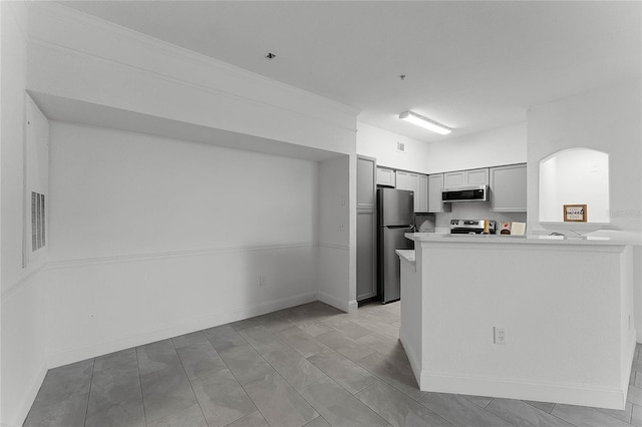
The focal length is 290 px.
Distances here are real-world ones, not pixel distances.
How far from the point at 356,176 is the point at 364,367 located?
8.14ft

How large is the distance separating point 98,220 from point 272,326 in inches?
82.5

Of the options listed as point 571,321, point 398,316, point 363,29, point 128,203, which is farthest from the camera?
point 398,316

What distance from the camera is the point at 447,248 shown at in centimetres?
215

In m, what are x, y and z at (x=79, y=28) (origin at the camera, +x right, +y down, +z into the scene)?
(-1.82, -1.40, 2.16)

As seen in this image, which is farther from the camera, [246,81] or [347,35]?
[246,81]

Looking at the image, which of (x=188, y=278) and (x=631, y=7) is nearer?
(x=631, y=7)

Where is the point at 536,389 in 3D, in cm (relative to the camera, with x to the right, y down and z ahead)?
(150, 123, 200)

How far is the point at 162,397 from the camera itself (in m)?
2.09

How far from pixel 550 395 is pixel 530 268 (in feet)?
2.89

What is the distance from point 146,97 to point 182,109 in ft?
0.91

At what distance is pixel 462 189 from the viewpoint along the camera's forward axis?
16.8 feet

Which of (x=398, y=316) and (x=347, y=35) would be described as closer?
(x=347, y=35)

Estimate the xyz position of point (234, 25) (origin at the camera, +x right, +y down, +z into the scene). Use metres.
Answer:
(-0.69, -1.50, 2.29)

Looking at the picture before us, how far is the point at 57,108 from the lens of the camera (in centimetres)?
229

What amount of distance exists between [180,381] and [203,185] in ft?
6.47

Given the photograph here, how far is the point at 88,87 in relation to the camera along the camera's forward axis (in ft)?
7.21

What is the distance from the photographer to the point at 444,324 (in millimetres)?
2152

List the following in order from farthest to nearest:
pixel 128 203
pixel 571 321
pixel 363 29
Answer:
pixel 128 203 > pixel 363 29 > pixel 571 321

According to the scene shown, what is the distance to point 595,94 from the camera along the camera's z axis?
339cm

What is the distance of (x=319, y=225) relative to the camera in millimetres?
4410

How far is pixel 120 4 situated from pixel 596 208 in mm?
5889

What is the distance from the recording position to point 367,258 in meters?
4.32
